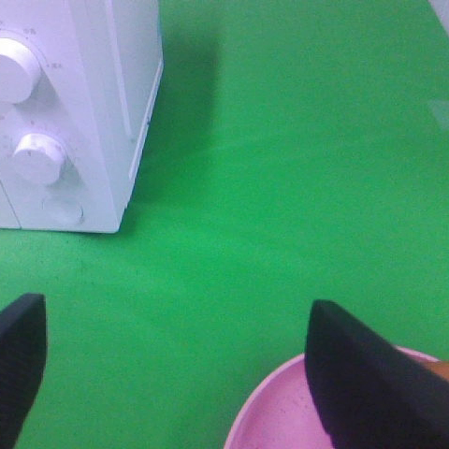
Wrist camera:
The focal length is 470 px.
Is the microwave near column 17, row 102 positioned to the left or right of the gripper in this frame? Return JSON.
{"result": "left"}
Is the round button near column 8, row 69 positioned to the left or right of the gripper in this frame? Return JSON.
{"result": "left"}
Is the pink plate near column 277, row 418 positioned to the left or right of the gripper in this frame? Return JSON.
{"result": "right"}
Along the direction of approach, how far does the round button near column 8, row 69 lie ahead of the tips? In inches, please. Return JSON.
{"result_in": 7.9}
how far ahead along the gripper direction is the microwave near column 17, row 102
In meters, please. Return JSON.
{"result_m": 0.212}
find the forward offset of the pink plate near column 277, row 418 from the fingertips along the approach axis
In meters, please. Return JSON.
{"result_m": 0.137}
